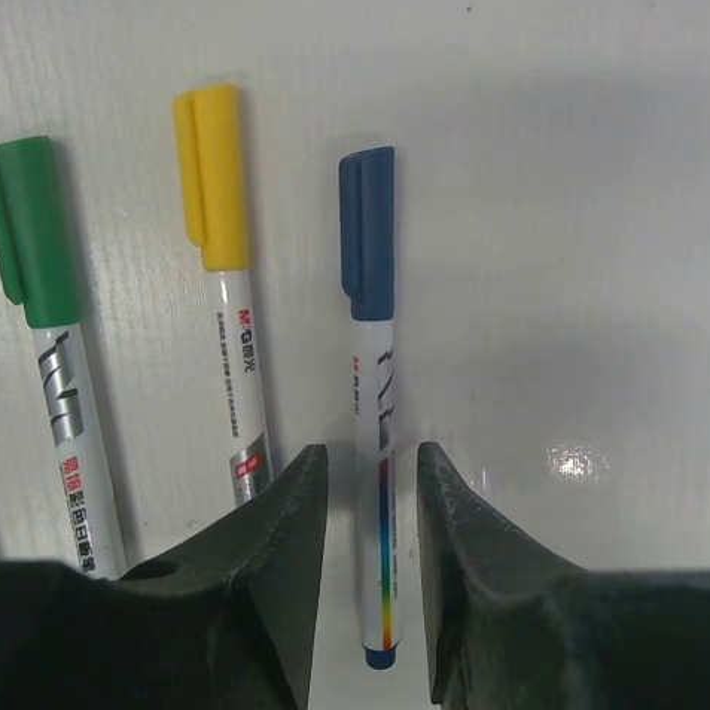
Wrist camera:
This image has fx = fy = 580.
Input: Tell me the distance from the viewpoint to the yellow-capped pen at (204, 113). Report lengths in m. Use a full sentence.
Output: The depth of the yellow-capped pen at (204, 113) is 0.125 m.
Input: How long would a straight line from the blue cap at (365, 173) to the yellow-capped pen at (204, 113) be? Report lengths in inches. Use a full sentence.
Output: The distance separating the blue cap at (365, 173) and the yellow-capped pen at (204, 113) is roughly 1.5 in.
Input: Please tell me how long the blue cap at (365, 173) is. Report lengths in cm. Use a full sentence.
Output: The longest visible dimension of the blue cap at (365, 173) is 4.0 cm.
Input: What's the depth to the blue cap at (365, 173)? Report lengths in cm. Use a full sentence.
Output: The distance from the camera to the blue cap at (365, 173) is 13.3 cm.
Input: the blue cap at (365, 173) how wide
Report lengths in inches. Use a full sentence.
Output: The physical width of the blue cap at (365, 173) comes out to 0.5 in.
